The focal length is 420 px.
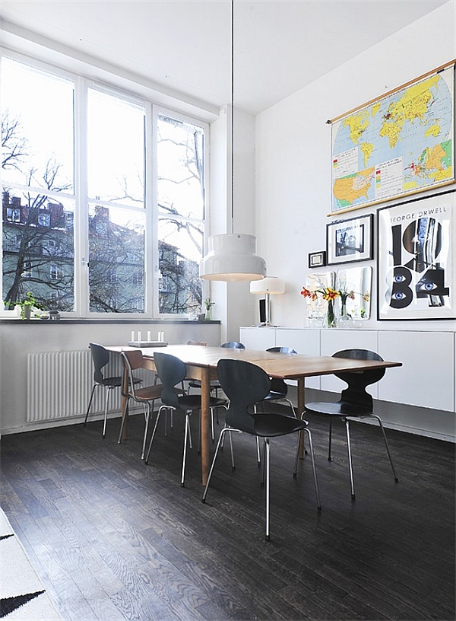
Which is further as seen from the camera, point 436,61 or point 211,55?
point 211,55

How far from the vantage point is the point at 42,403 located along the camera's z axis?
164 inches

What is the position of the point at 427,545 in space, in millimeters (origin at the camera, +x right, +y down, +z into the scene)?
(937, 1101, 1986)

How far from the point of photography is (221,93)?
17.8 ft

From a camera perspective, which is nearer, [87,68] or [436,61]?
[436,61]

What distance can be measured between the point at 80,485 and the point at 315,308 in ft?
10.2

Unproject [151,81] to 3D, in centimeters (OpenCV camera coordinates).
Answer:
(-93, -279, 515)

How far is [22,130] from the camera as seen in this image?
442 cm

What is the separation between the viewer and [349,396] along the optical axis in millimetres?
2994

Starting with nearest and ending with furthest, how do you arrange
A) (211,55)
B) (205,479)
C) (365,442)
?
(205,479)
(365,442)
(211,55)

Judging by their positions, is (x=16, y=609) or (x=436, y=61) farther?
(x=436, y=61)

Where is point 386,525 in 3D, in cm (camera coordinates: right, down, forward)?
(82, 111, 218)

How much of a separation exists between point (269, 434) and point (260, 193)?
4267 millimetres

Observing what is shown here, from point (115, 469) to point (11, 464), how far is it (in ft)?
2.65

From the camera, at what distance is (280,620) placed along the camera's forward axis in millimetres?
1477

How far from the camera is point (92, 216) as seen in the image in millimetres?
4859

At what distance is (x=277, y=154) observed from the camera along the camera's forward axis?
554cm

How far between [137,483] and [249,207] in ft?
13.5

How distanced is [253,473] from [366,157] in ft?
11.0

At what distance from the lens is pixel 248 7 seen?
12.8 ft

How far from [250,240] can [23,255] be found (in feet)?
8.32

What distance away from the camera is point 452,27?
12.2 ft

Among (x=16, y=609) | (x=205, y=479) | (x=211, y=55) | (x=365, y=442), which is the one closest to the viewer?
(x=16, y=609)
